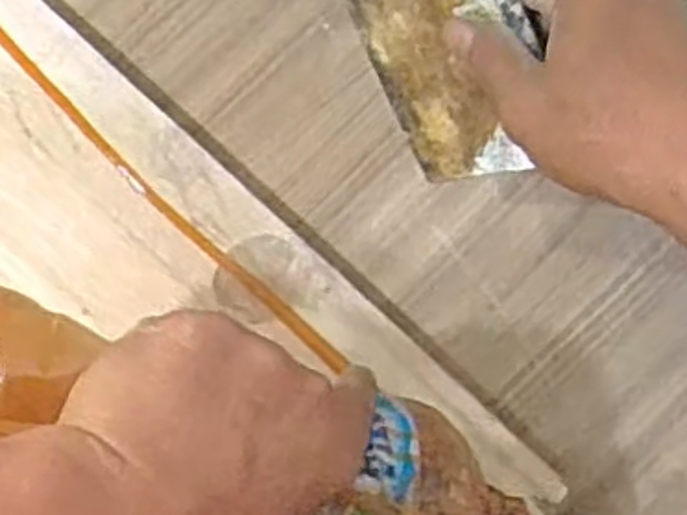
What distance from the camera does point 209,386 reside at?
0.32m

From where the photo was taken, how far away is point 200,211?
22.84 inches

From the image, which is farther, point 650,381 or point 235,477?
point 650,381

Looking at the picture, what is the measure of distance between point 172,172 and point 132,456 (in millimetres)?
305

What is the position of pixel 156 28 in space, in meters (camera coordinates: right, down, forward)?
(-0.113, -0.138, 0.624)

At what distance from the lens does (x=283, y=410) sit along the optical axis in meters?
0.32

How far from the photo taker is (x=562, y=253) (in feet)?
1.98

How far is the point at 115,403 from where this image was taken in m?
0.31

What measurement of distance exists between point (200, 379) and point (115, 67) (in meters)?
0.33

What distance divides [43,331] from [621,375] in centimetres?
35.7

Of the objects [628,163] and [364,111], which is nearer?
[628,163]

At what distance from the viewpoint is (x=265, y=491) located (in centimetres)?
31.8

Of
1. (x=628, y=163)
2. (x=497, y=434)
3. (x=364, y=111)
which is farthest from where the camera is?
(x=364, y=111)

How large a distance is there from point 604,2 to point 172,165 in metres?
0.28

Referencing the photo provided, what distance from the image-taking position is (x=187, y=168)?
583 mm

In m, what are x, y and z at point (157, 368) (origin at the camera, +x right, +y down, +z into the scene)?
(-0.057, 0.034, 0.316)

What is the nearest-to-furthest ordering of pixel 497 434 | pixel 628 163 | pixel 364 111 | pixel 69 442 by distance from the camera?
1. pixel 69 442
2. pixel 628 163
3. pixel 497 434
4. pixel 364 111

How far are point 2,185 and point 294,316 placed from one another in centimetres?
18.3

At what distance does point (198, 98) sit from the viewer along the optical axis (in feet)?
2.04

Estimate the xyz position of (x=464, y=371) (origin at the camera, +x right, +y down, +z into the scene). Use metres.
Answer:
(0.069, 0.065, 0.596)

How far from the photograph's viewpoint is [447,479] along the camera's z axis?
400 mm

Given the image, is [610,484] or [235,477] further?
[610,484]

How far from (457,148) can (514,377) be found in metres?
0.16
